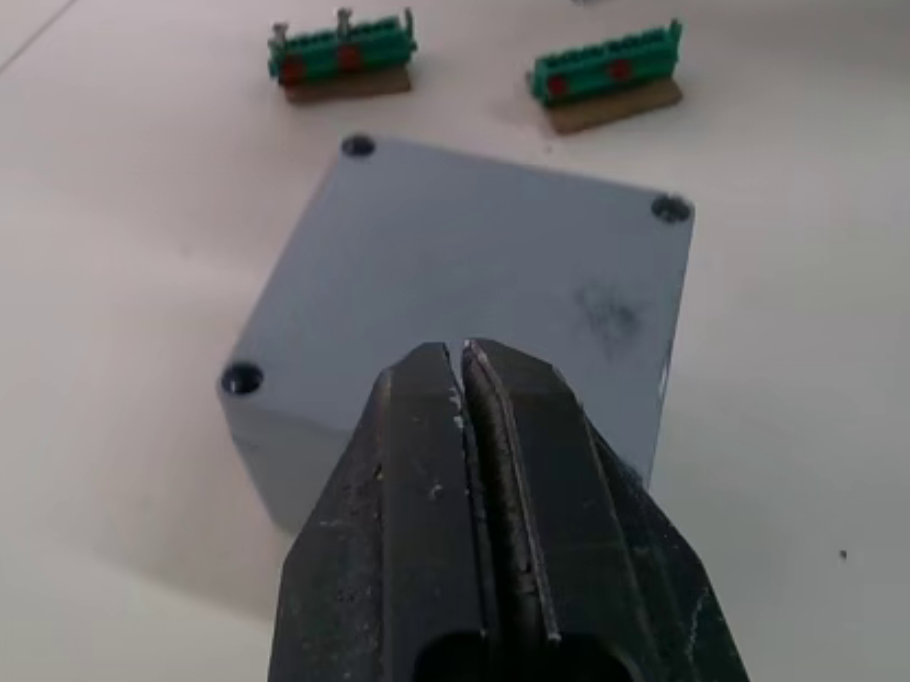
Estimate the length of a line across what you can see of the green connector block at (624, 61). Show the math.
Physical size ≈ 4.8 cm
Edges: (532, 87), (678, 47)
Size in the image = sqrt((678 - 532)^2 + (87 - 47)^2) = 151 px
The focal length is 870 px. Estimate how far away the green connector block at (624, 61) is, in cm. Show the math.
Depth = focal length * physical size / size in the image = 870 * 4.8 / 151 = 27.7 cm
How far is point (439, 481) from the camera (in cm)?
6.8
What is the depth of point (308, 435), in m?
0.154
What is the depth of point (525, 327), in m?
0.155
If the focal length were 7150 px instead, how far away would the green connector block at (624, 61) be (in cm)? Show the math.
Depth = focal length * physical size / size in the image = 7150 * 4.8 / 151 = 227.3 cm
